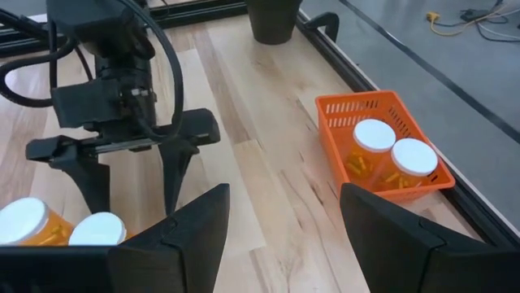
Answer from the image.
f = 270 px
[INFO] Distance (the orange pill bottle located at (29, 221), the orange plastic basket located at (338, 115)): 14.3 in.
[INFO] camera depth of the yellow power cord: 90.3 in.
